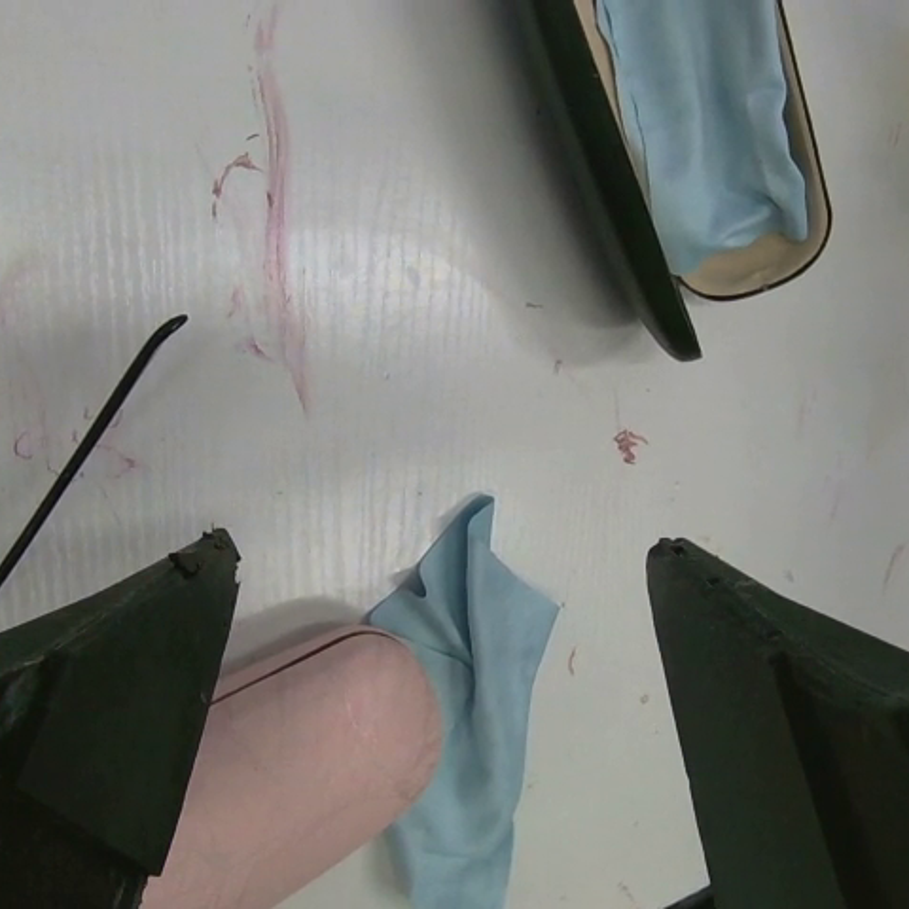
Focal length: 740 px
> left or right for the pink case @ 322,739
left
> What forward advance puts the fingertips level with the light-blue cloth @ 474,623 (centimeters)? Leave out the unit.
4.3
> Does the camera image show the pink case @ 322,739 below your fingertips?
yes
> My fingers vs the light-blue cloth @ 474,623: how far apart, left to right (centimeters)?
0.6 to the right
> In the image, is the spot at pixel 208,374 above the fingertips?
yes
